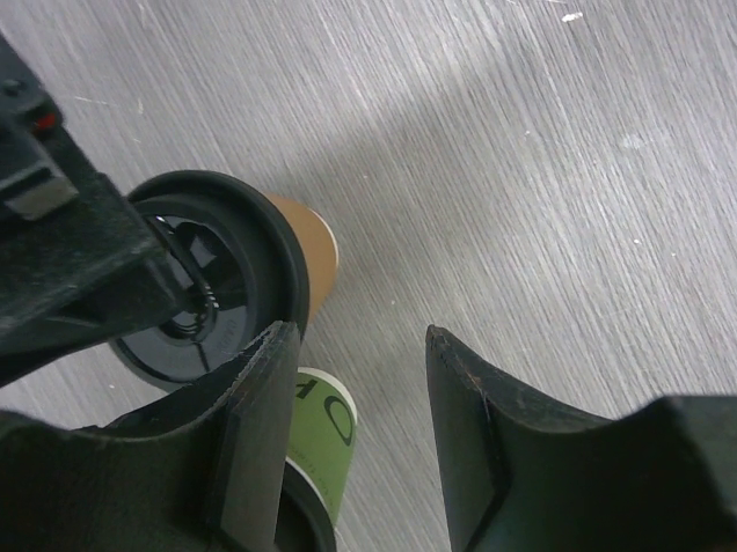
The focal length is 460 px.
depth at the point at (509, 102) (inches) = 8.8
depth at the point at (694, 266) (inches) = 8.7
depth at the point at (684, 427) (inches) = 1.4
